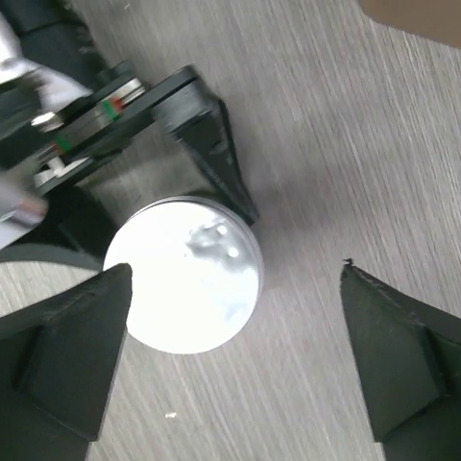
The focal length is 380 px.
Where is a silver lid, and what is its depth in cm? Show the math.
Location: (193, 254)
Opposite edges: (162, 201), (214, 346)
Size in the image = √((214 − 162)² + (346 − 201)²) = 154 px
True size ≈ 8.1 cm
Distance from the camera = focal length × true size / size in the image = 380 × 8.1 / 154 = 20.0 cm
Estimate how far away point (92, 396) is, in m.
0.11
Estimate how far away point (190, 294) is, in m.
0.19
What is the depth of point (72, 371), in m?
0.10
